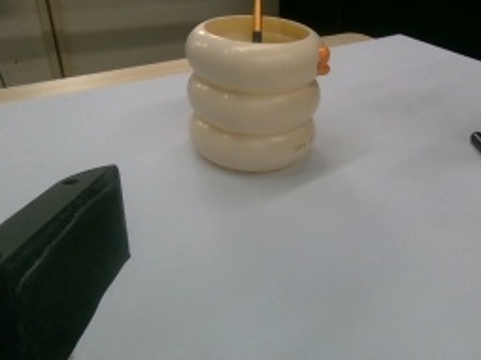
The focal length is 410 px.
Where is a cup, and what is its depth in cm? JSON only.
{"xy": [253, 85], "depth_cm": 27.2}
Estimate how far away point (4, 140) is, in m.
0.328
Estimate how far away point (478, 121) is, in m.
0.421
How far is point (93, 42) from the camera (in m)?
1.463
